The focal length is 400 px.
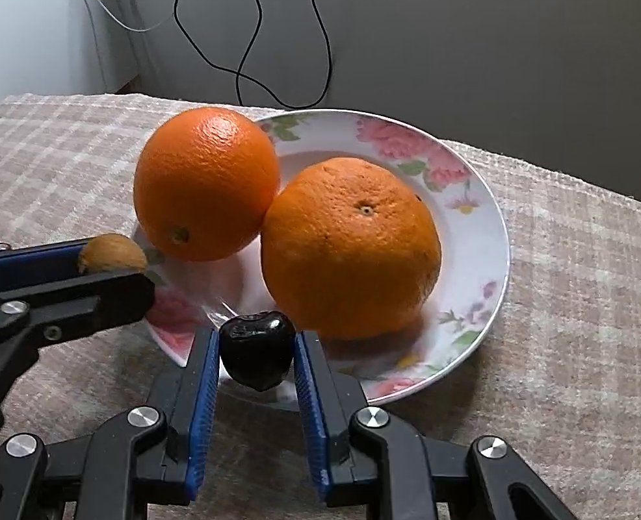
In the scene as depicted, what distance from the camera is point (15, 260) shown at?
114mm

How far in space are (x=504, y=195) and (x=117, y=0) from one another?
67.6 cm

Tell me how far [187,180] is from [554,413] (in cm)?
19.0

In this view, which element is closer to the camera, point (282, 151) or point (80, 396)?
point (80, 396)

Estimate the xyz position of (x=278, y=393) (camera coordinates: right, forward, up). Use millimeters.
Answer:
(-13, 132, -46)

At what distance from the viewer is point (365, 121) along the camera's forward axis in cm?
23.1

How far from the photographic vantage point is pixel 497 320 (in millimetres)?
185

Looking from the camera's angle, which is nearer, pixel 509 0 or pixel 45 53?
pixel 509 0

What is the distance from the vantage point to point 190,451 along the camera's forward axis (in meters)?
0.07

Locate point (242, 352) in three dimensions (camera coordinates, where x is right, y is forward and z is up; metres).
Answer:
(-0.023, 0.116, -0.028)

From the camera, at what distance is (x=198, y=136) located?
0.481 feet

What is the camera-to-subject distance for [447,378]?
0.17 metres

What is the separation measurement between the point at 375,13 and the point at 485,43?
15.1cm

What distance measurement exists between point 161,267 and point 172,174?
51 mm

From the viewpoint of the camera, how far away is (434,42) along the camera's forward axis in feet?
1.52

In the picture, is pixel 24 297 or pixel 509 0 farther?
pixel 509 0

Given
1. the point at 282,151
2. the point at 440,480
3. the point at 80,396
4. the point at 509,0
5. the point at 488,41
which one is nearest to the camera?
the point at 440,480

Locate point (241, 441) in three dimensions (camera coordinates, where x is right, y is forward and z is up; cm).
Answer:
(-3.0, 15.2, -7.6)

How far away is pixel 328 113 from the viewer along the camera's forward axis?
23.4 centimetres

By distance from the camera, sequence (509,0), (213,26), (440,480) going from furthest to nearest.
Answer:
(213,26), (509,0), (440,480)

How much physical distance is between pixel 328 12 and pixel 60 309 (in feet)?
1.70

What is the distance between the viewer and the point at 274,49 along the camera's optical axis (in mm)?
526

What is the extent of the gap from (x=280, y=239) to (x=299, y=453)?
0.09 m
